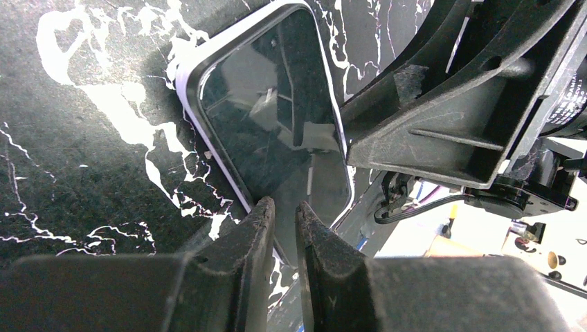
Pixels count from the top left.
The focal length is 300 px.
> Need depth of the point at (306, 52) from the camera.
0.136 metres
> Need depth of the point at (548, 16) from the camera.
0.126 metres
> Need depth of the point at (534, 235) from the camera.
2.369 metres
> Need depth of the point at (365, 52) from the camera.
0.222 metres
> Need depth of the point at (95, 279) from the camera.
0.033 metres
> Need depth of the point at (529, 62) from the camera.
0.140 metres
> Estimate the distance between the camera and the point at (68, 205).
0.101 metres
> Give me the direct distance from the point at (548, 16) to the point at (365, 52).
0.112 metres
